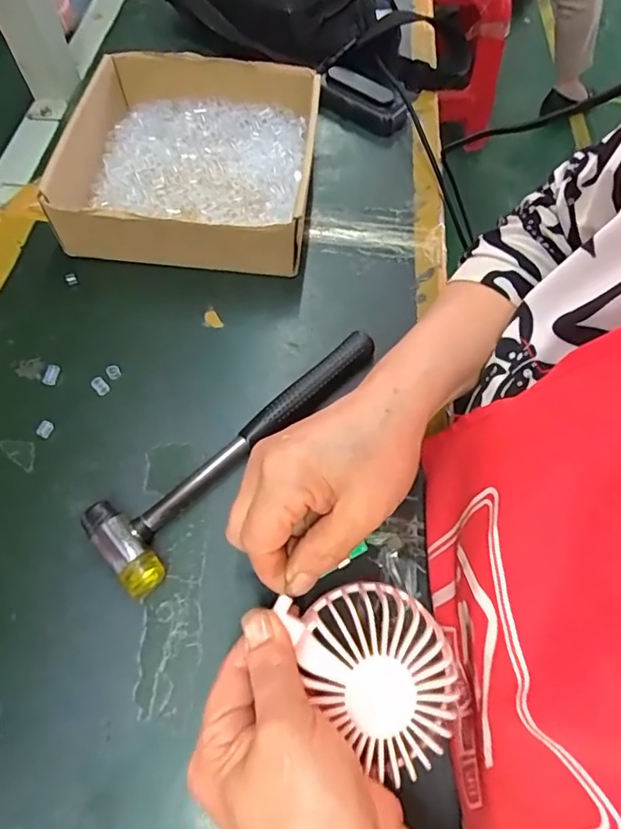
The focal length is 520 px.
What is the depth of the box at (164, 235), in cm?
48.3
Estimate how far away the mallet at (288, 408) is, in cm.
36.9
